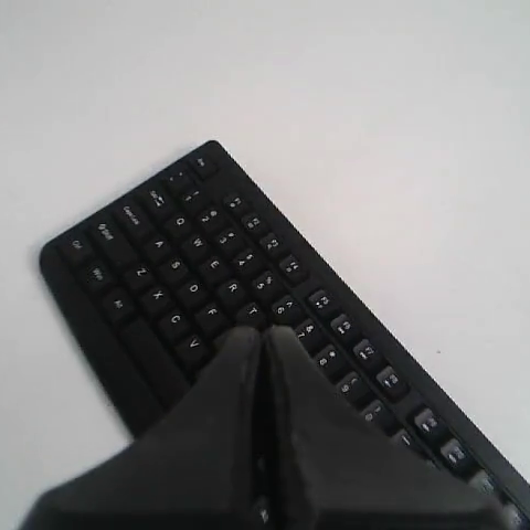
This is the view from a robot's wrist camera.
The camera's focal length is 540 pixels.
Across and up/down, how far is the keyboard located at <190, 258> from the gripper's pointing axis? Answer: Left 0.038 m; down 0.052 m
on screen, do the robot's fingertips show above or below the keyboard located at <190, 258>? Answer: Below
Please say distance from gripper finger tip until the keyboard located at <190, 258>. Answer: Around 0.218 m
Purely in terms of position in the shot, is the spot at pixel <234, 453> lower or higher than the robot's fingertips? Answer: Lower
